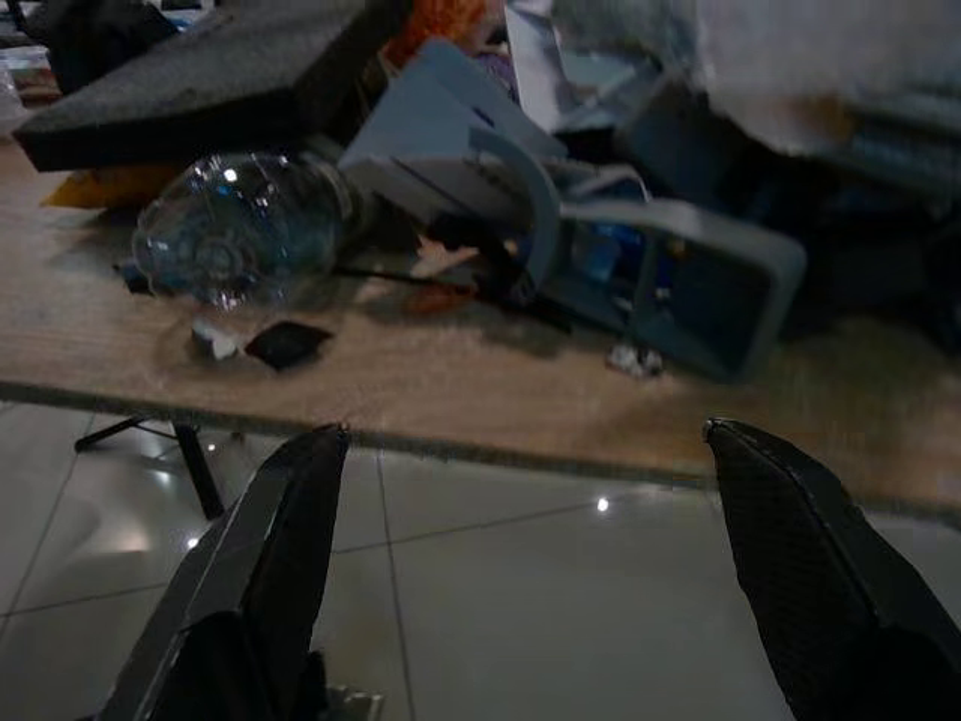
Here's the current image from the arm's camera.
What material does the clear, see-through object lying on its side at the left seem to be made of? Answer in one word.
Plastic

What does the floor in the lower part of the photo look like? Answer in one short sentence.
It is a shiny, pale tiled floor that reflects the lights.

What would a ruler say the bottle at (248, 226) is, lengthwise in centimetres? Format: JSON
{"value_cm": 8.6}

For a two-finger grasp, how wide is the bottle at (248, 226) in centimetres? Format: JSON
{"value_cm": 5.4}

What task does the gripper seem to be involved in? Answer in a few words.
Picking up or sorting cluttered items

